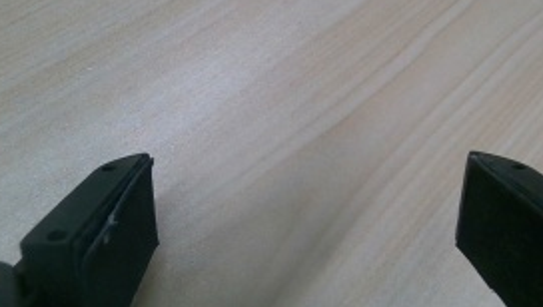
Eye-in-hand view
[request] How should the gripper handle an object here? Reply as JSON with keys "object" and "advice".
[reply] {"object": null, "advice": "There is nothing to grasp between the fingers; move the camera to look elsewhere and avoid pressing into the surface."}
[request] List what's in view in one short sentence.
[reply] Only a pale wood-grain surface and the gripper's two black fingers are in view.
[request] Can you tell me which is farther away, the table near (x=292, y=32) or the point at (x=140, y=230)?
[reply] The table near (x=292, y=32).
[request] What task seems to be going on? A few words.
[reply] None clear; open gripper over an empty surface
